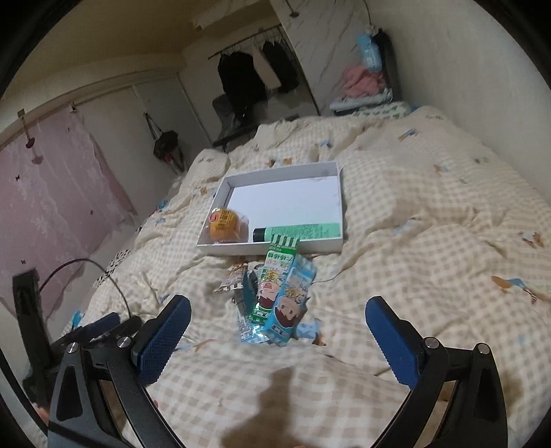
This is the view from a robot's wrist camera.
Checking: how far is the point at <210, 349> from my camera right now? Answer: 17.7 centimeters or so.
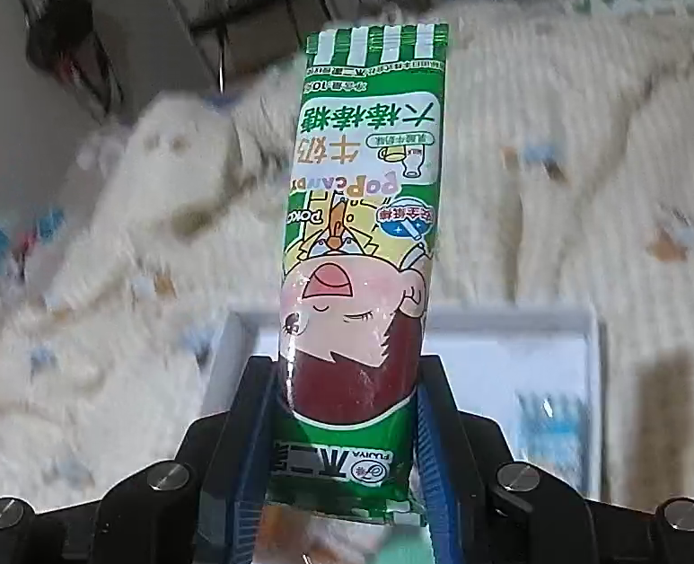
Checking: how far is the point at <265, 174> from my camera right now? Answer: 76.2 centimeters or so.
